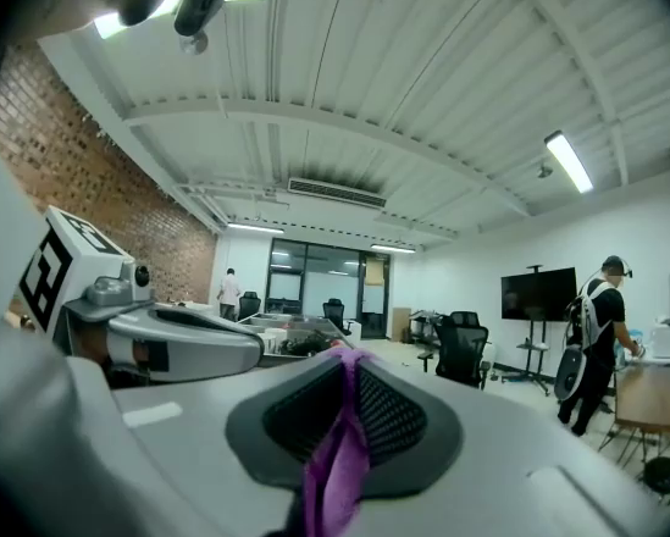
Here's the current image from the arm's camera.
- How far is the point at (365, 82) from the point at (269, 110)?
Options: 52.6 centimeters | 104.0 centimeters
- 104.0 centimeters
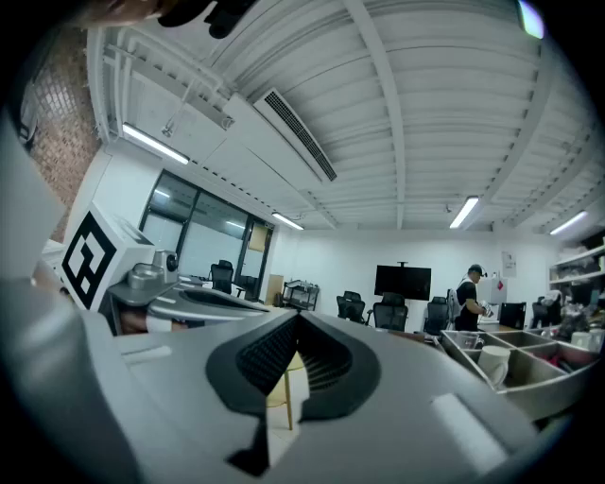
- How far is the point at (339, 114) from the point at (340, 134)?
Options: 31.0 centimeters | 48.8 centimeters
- 31.0 centimeters
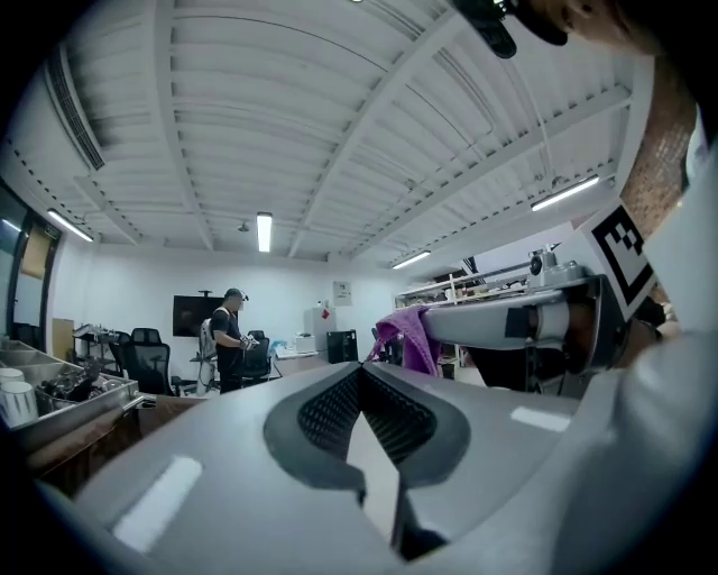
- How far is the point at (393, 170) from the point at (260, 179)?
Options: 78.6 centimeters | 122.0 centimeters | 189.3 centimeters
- 189.3 centimeters
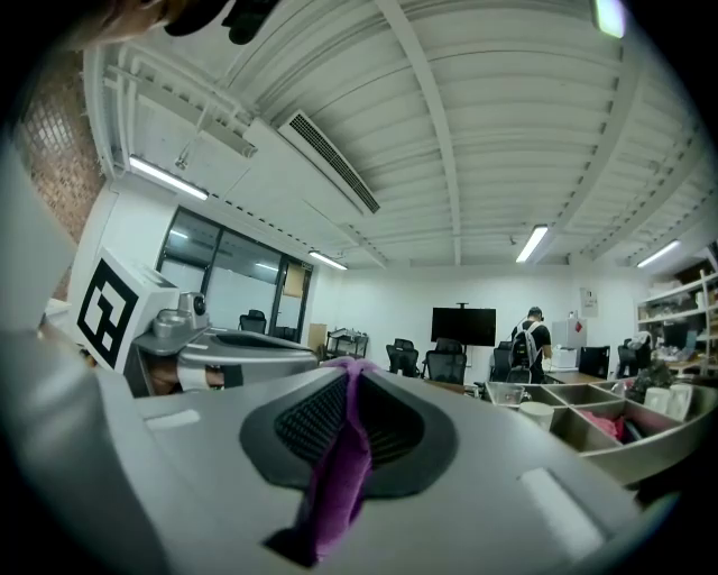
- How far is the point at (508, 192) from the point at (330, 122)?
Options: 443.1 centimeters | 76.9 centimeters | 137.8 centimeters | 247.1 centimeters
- 247.1 centimeters
